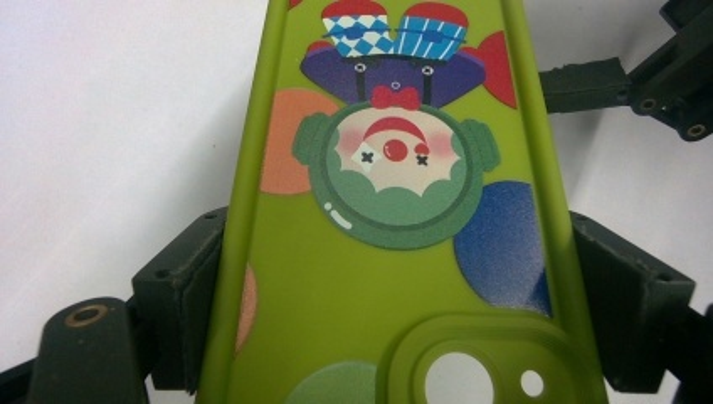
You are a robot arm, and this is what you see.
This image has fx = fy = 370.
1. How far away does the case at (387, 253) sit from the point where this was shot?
7.3 cm
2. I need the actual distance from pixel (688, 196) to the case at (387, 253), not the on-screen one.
20.1 cm
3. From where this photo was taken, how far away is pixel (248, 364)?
6.6 cm
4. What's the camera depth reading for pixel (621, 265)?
6.4 cm
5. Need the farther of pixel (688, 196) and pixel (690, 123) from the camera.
pixel (688, 196)
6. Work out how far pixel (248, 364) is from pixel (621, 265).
6.9 cm
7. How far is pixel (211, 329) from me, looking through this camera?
6.8 cm
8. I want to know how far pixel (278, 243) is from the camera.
7.4 cm
